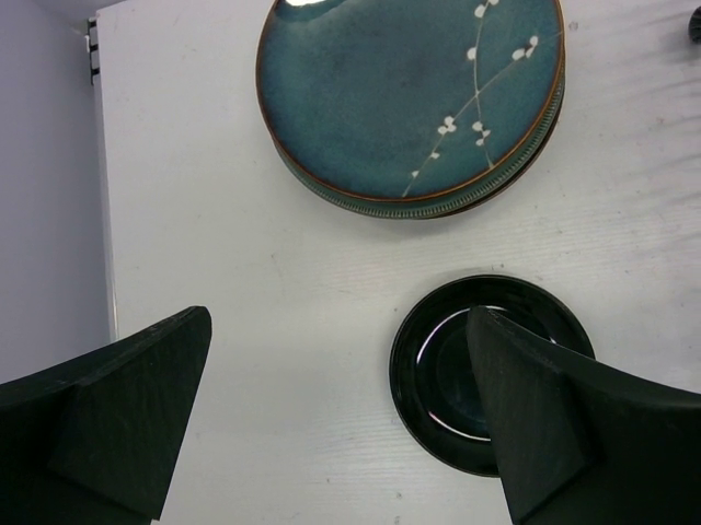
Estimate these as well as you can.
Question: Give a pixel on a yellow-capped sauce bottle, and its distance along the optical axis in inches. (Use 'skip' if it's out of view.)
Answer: skip

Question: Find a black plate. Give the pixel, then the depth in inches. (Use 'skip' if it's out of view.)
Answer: column 449, row 372, 13.5 inches

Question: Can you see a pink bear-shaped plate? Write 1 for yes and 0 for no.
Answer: 0

